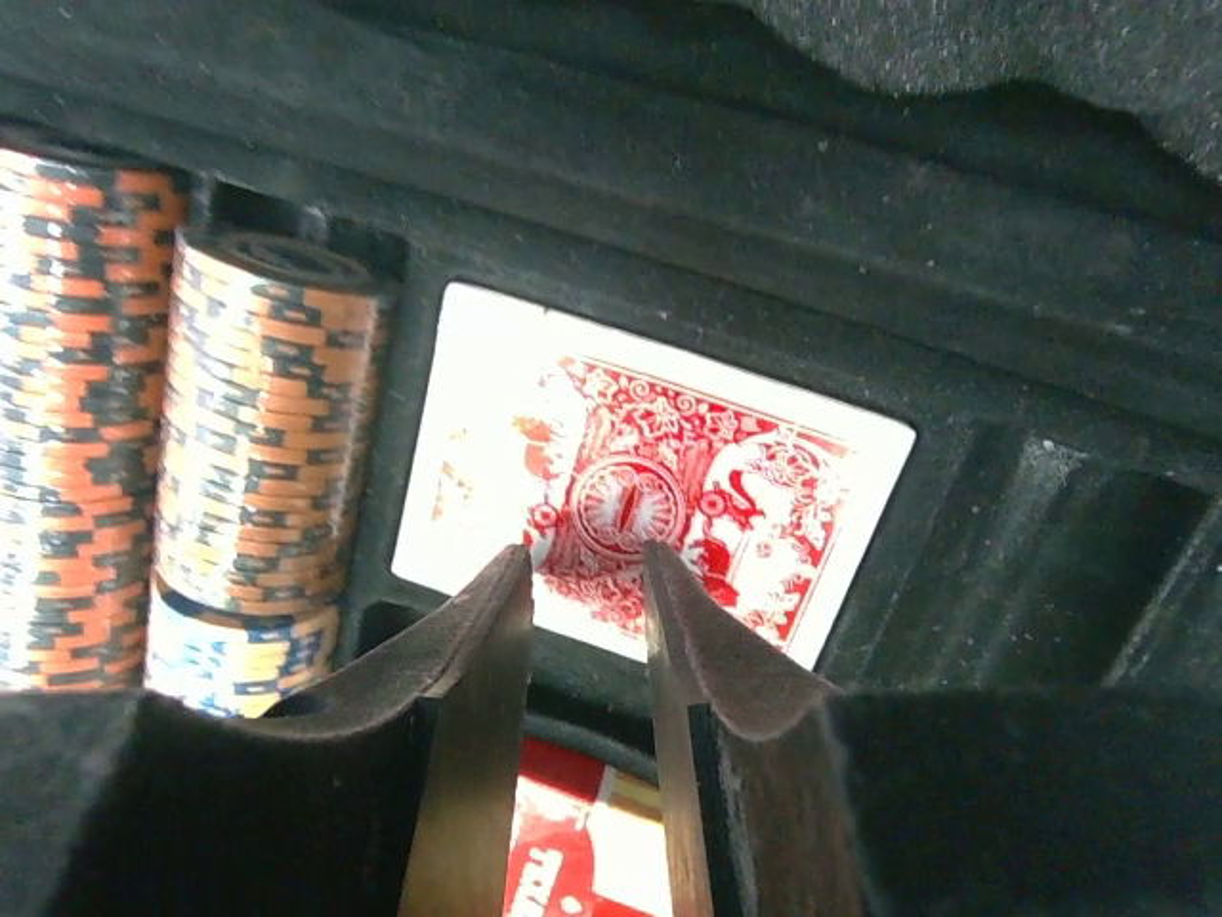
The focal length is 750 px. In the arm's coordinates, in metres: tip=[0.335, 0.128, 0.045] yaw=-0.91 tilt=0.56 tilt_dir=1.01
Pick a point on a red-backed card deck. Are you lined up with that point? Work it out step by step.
Red-backed card deck: pixel (583, 440)
Spot straight below the gripper: (591, 554)
Error right in the picture ~ -0.001 m
Error up in the picture ~ 0.025 m
Picture right, in the arm's axes = (cos(yaw), sin(yaw)) = (cos(-0.91), sin(-0.91)) = (0.614, -0.790)
Picture up, in the arm's axes = (-sin(yaw), cos(yaw)) = (0.790, 0.614)
Move = error right * picture right + error up * picture up = -0.001 * (0.614, -0.790) + 0.025 * (0.790, 0.614) = (0.019, 0.016) m
Goal = tip + move = (0.335, 0.128) + (0.019, 0.016) = (0.354, 0.144) m
Distance to move = sqrt(0.019**2 + 0.016**2) = 0.025 m
Lined up (within 0.02 m)? 0.025 >= 0.02, so no
